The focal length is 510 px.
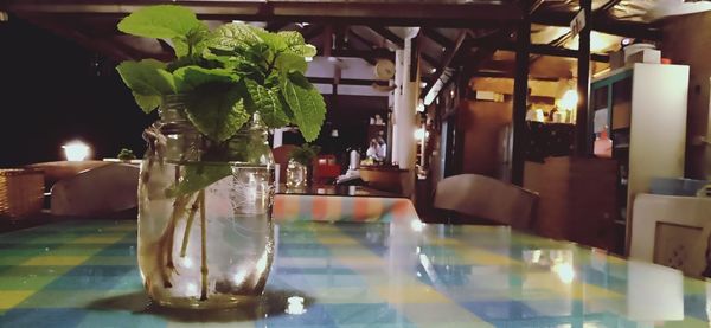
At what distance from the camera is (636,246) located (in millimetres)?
4438

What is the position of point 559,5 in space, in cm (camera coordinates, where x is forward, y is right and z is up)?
(621, 249, 193)

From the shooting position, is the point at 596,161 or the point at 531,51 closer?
the point at 596,161

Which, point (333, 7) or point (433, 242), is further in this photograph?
point (333, 7)

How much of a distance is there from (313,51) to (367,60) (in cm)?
1330

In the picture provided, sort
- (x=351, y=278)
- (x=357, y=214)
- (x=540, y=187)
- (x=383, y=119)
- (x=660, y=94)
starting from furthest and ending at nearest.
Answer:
1. (x=383, y=119)
2. (x=540, y=187)
3. (x=660, y=94)
4. (x=357, y=214)
5. (x=351, y=278)

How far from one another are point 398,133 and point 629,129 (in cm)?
464

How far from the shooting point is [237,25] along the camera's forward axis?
0.67 meters

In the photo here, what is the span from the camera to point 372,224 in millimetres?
1633

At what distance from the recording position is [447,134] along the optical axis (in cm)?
1014

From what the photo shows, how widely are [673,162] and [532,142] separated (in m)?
2.31

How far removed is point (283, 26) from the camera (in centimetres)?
942

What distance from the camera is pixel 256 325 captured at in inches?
21.7

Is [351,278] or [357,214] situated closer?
[351,278]

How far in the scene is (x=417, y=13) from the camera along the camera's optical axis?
623cm

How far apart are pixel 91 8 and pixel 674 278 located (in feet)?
23.0

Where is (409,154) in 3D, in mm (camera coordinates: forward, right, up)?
(9062, 957, 168)

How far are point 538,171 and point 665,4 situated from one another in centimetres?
229

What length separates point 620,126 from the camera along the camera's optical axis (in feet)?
17.5

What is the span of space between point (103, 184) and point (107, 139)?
797cm

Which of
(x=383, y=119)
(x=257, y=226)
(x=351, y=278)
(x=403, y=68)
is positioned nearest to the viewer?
(x=257, y=226)

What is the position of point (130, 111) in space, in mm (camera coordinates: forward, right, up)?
(9445, -4155, 965)

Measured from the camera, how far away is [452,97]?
35.7 feet
